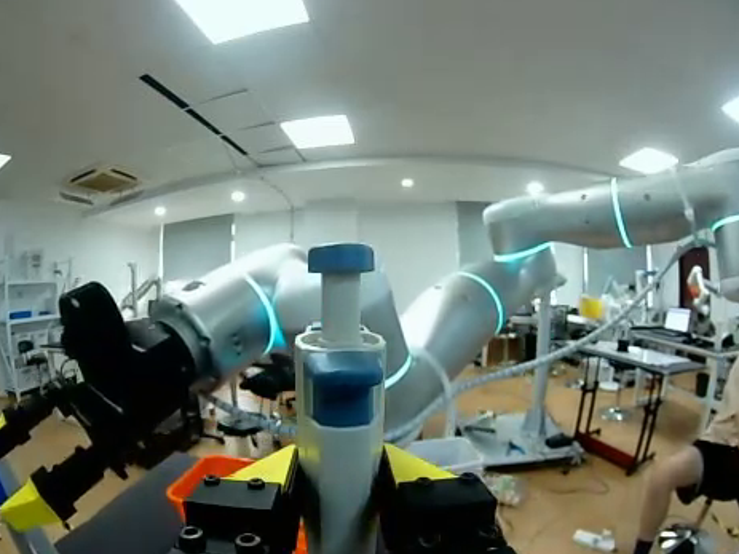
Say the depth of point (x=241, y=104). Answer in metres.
2.31 m
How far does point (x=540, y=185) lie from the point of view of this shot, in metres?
4.17 m
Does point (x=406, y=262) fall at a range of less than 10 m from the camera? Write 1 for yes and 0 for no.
1
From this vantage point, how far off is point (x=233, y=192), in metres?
4.36 m
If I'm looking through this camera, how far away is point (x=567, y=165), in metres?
3.45 m
